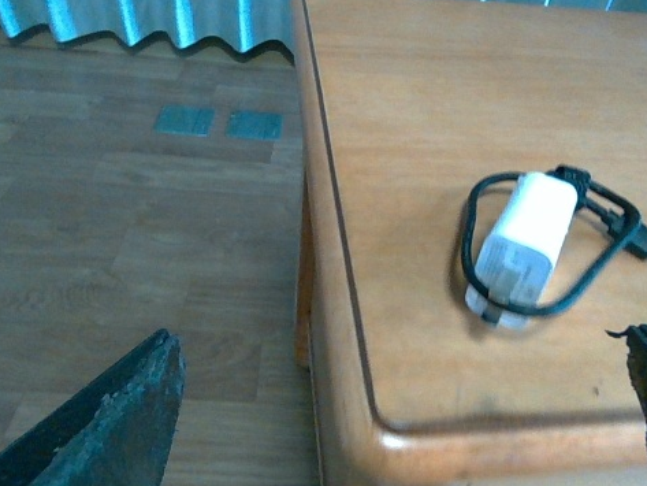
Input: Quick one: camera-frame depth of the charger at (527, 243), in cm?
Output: 18.1cm
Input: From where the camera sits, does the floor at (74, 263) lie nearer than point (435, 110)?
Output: nope
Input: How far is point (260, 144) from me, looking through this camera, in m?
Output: 1.259m
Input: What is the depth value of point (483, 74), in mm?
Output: 382mm
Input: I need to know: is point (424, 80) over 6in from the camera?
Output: yep
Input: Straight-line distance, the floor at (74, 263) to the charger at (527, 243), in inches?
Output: 35.3in
